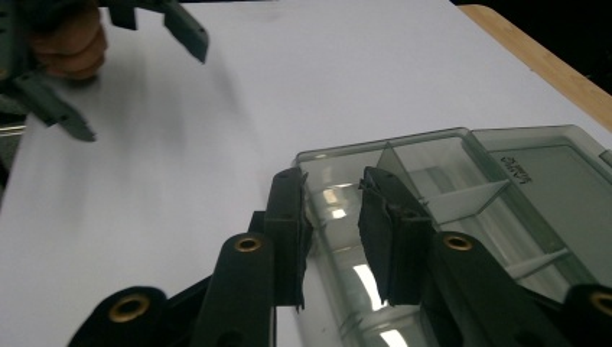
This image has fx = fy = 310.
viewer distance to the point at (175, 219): 20 centimeters
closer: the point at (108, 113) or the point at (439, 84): the point at (108, 113)
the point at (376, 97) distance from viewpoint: 30 centimeters
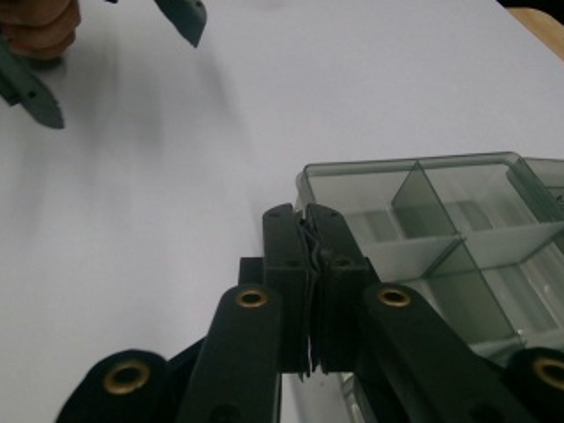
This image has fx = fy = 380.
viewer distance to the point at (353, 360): 8 centimeters
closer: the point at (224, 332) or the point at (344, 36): the point at (224, 332)
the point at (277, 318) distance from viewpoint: 7 centimeters
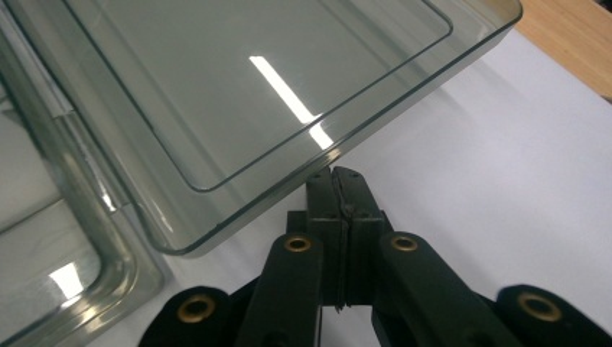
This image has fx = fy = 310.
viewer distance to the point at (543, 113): 14 centimeters
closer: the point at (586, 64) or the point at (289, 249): the point at (289, 249)
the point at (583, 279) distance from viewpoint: 11 centimeters
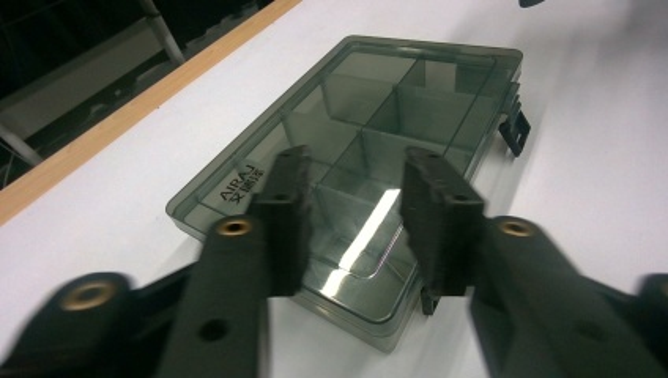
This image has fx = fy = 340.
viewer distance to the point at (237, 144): 21 centimeters
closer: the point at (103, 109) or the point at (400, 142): the point at (400, 142)
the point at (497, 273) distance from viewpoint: 7 centimeters
